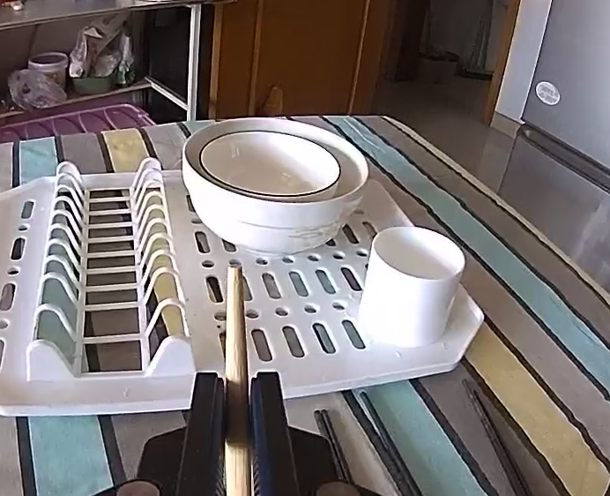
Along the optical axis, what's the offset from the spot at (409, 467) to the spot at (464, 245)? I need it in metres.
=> 0.22 meters more distance.
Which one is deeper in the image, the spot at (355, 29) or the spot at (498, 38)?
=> The spot at (498, 38), by depth.
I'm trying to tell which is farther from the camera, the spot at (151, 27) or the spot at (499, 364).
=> I'd go with the spot at (151, 27).
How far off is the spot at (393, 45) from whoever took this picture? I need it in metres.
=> I'd say 3.27 meters.
